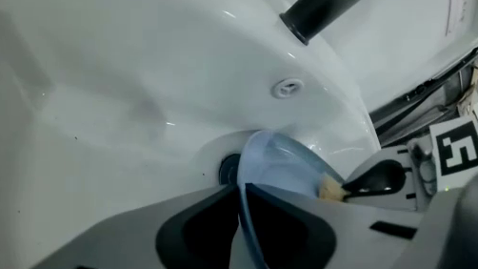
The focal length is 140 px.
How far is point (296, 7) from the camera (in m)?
0.115
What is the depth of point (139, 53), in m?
0.083
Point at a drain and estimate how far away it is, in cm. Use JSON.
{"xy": [285, 89], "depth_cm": 13.5}
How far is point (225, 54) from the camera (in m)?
0.099
